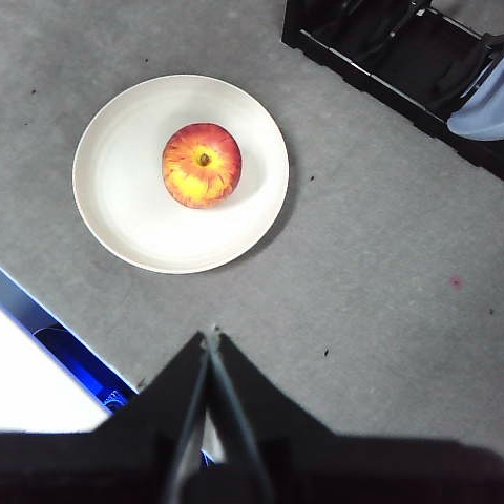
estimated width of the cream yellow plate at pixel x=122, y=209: 203 millimeters
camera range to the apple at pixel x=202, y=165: 397 millimeters
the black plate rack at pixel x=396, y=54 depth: 481 millimeters
